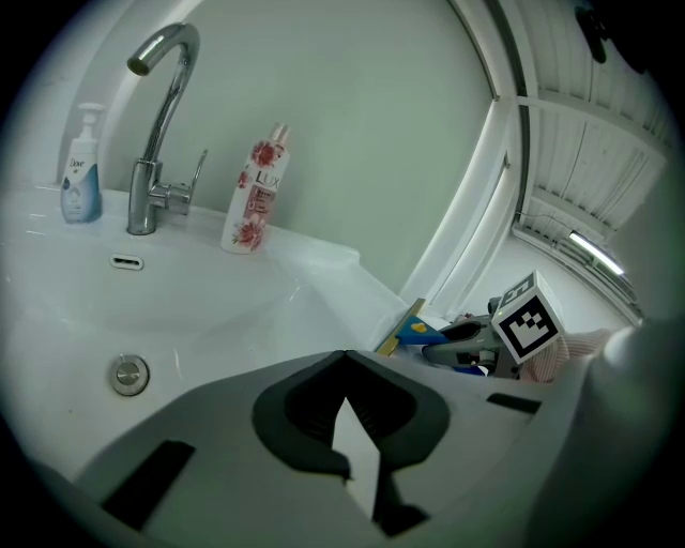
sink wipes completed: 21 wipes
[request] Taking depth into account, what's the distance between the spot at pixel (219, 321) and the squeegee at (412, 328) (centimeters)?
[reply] Approx. 32cm
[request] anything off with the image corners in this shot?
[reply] Yes, the corners go dark, leaving a rounded fisheye-style view.
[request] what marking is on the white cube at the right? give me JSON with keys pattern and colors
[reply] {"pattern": "square fiducial-style marker", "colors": ["black", "white"]}
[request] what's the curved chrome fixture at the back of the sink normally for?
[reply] It's a faucet, used to run water into the sink.
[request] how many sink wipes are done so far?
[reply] 21 wipes
